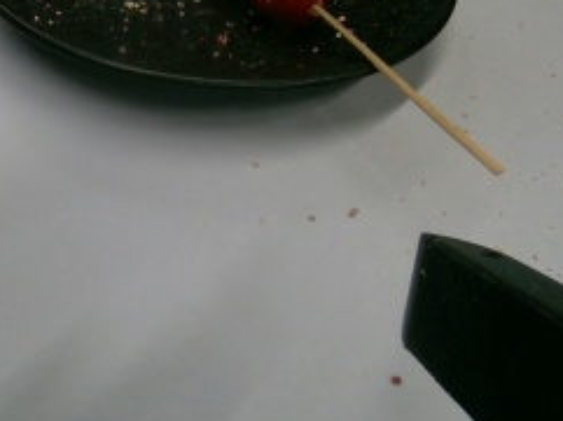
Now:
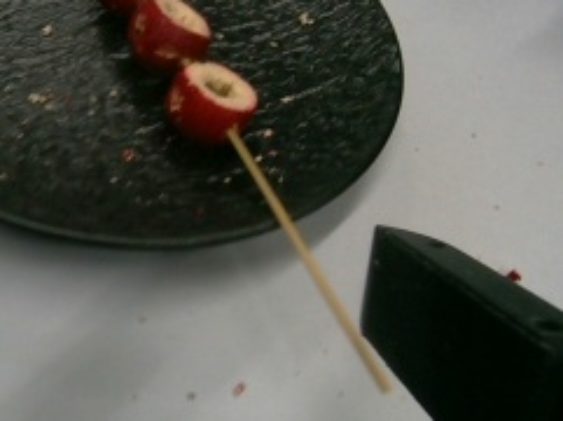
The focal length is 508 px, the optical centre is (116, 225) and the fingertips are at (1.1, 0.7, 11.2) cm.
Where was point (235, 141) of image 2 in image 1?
[322, 13]
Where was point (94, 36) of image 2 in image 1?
out of view
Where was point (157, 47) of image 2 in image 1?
out of view
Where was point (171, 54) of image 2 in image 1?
out of view
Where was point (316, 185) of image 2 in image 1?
[397, 46]
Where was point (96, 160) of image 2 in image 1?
[196, 43]
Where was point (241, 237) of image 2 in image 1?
[342, 80]
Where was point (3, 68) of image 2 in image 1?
out of view
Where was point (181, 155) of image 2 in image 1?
[268, 39]
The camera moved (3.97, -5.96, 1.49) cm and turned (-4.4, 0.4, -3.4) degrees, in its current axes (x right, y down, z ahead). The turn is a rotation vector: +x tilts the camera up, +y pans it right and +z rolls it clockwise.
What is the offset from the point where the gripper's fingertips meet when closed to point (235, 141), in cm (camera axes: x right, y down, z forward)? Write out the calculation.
Same point in image 1: (322, 13)
Lens distortion: small
With the camera's turn undone = (322, 13) rotated by (4.4, -0.4, 3.4) degrees = (339, -21)
Parallax in y = -21 - 141 = -162 px
Pixels from centre = -21 - 225 = -246 px
Depth = (focal length * move down - pixels from centre * move ahead) / parallax = (508 * (-5.96) - (-246) * 1.49) / (-162) = (-3027.68 - (-366.54)) / (-162) = -2661.14 / (-162) = 16.4 cm
Right of the camera = (x - centre x) * depth / focal length = (235 - 116) * 16.4 / 508 = 3.8 cm
Down from the camera = (y - centre y) * depth / focal length = (141 - 225) * 16.4 / 508 = -2.7 cm
From the fingertips = (right, down, depth) - fingertips = (3.8, -2.7, 16.4) - (1.1, 0.7, 11.2) = (2.7, -3.4, 5.2) cm
If I closed now, would that point be between the fingertips? no
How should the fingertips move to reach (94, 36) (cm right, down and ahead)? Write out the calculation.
Same point in image 1: out of view, so can't triangulate
Depth ≈ 20.6 cm
Right of the camera = (x - centre x) * depth / focal length = (94 - 116) * 20.6 / 508 = -0.9 cm
Down from the camera = (y - centre y) * depth / focal length = (36 - 225) * 20.6 / 508 = -7.7 cm
From the fingertips = (right, down, depth) - fingertips = (-0.9, -7.7, 20.6) - (1.1, 0.7, 11.2) = (-2.0, -8.4, 9.4) cm
If I closed now, would that point be between the fingertips? no
